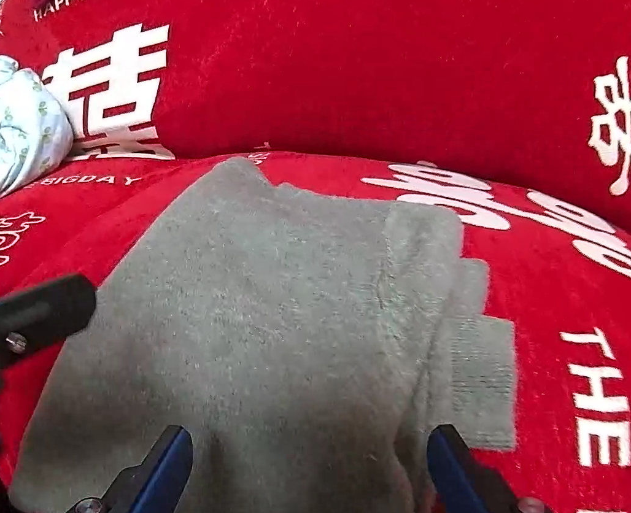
In this picture, how far from the camera is the ribbed cuff located at (481, 381)? Report lengths in m. Roughly is fine. Digits only. -> 0.16
When you look at this picture and think about how far things are from the camera, which would you say is nearer, the garment located at (269, 356) or the spot at pixel (611, 212)? -> garment located at (269, 356)
Range to the spot at pixel (45, 362)? Report lengths in m. Roughly is fine. Digits only. -> 0.21
Find the depth of the spot at pixel (267, 503). Report lengths in m. Roughly is fine. Digits only. -> 0.11
For this photo, is the spot at pixel (200, 116) or the spot at pixel (216, 297) closer to the camera? -> spot at pixel (216, 297)
Judging from the image, how far is the ribbed cuff located at (481, 381) from the garment located at (269, 356)? Report lengths in m. Roughly is fine. Digits only. -> 0.10
